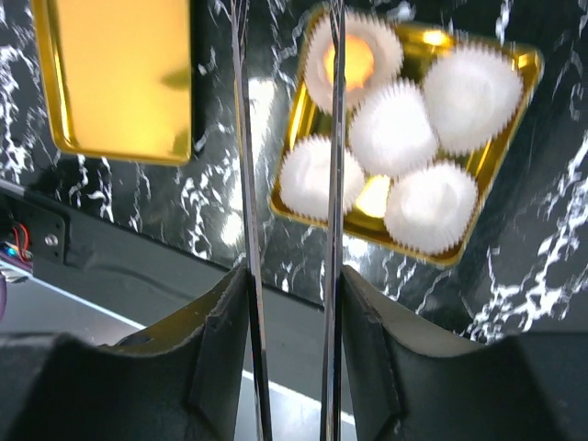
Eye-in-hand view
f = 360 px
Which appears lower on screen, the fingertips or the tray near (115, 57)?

In the photo, the fingertips appear lower than the tray near (115, 57).

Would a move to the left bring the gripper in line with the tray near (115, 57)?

yes

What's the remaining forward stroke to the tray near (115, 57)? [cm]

Looks like 29 centimetres.

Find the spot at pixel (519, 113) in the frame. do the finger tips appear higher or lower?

The finger tips are lower in the frame.

